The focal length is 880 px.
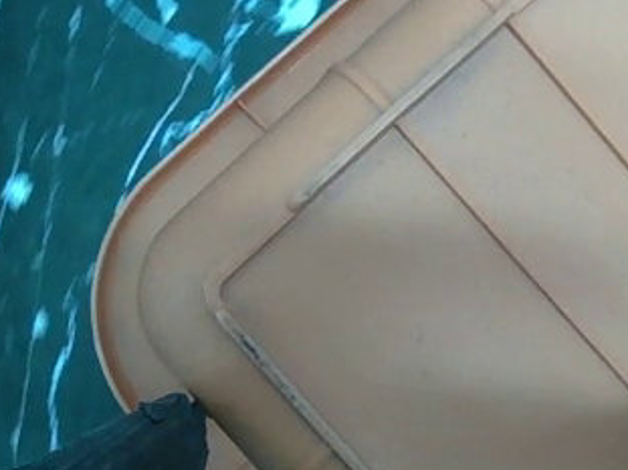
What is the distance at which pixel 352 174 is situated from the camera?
138 mm

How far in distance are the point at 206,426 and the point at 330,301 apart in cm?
3.3

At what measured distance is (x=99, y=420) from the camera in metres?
0.248

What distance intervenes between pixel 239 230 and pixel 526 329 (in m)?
0.047

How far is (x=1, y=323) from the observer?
25.2 cm

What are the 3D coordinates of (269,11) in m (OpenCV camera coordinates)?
(-0.011, -0.062, 0.257)

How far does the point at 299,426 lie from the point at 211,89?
140 millimetres

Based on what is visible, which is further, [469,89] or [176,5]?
[176,5]

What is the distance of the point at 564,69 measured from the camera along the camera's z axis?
0.455ft

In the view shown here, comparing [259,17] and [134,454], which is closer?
[134,454]

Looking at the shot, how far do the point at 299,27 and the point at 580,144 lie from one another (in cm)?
13.3

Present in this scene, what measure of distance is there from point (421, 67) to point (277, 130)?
24 millimetres

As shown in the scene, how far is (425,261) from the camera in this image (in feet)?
0.448

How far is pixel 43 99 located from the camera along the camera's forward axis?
0.257 metres

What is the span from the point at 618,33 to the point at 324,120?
1.96 inches

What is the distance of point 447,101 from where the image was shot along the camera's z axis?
5.45 inches

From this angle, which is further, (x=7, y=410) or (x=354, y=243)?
(x=7, y=410)

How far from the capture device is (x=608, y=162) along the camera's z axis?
138 mm

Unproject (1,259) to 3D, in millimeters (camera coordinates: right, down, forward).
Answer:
(-81, 7, 254)

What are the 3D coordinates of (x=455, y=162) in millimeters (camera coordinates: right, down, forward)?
(23, -11, 138)

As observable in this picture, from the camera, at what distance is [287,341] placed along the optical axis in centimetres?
13.7
